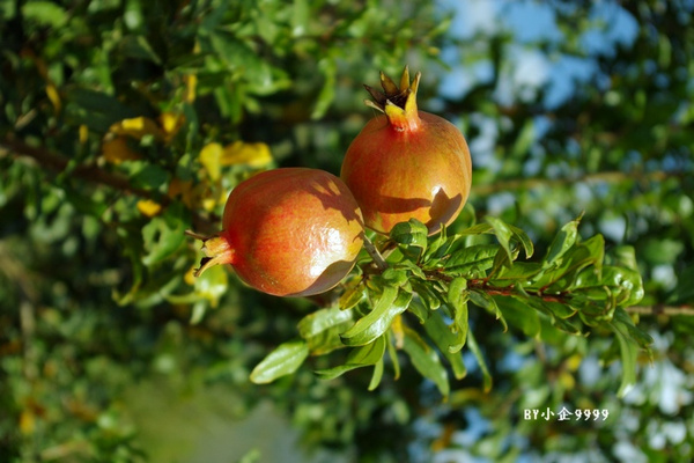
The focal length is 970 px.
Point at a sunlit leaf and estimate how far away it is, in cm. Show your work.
Location: (426, 361)
Endpoints: (405, 331), (448, 394)
Span in pixels = √((448 − 405)² + (394 − 331)²) = 76 px
Actual span ≈ 4.9 cm
Depth = focal length × actual span ÷ span in pixels = 970 × 4.9 ÷ 76 = 62.5 cm
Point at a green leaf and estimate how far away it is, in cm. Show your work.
Location: (626, 355)
Endpoints: (622, 320), (626, 392)
Span in pixels = √((626 − 622)² + (392 − 320)²) = 72 px
Actual span ≈ 4.3 cm
Depth = focal length × actual span ÷ span in pixels = 970 × 4.3 ÷ 72 = 57.9 cm
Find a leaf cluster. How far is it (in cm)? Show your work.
Location: (456, 289)
Endpoints: (255, 369), (640, 276)
Span in pixels = √((640 − 255)² + (369 − 276)²) = 396 px
Actual span ≈ 22.3 cm
Depth = focal length × actual span ÷ span in pixels = 970 × 22.3 ÷ 396 = 54.6 cm
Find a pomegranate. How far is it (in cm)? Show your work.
Location: (288, 232)
Endpoints: (202, 247), (362, 220)
Span in pixels = √((362 − 202)² + (247 − 220)²) = 162 px
Actual span ≈ 8.3 cm
Depth = focal length × actual span ÷ span in pixels = 970 × 8.3 ÷ 162 = 49.7 cm
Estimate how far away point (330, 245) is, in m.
0.49
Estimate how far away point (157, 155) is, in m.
0.67
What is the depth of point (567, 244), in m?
0.53
